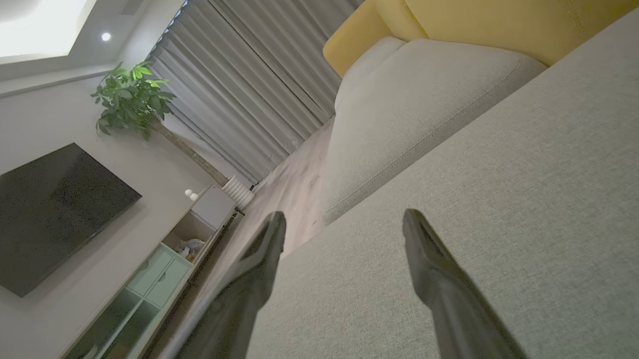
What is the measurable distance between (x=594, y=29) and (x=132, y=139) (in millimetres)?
3826

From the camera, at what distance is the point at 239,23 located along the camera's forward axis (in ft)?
11.664

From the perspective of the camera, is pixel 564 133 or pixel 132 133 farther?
pixel 132 133

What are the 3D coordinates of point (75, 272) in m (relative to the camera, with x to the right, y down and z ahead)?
(-1.791, 0.681, 2.163)

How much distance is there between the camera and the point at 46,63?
2.967 meters

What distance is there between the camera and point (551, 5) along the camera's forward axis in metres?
0.436

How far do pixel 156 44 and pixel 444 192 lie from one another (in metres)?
4.385

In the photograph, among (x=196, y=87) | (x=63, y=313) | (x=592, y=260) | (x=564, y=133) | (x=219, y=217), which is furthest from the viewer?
(x=196, y=87)

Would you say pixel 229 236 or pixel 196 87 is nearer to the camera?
pixel 229 236

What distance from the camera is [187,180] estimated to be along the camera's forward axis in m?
3.555

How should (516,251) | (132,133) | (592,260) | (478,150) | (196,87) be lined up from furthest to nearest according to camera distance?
(196,87), (132,133), (478,150), (516,251), (592,260)

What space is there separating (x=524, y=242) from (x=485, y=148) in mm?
151

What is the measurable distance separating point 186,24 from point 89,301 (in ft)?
10.206

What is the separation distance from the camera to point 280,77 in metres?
3.769

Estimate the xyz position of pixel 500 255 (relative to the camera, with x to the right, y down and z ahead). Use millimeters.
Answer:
(135, 57, 204)

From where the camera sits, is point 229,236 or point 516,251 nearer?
point 516,251

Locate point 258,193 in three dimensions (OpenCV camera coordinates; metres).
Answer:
(-0.748, 0.185, 3.669)

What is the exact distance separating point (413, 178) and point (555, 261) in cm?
23.0

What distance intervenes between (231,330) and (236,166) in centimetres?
448.2

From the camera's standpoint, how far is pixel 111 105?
316.4 centimetres

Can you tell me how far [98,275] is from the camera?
2.264 meters

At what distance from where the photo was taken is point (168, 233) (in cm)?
263.6

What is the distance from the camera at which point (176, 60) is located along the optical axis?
382.1cm
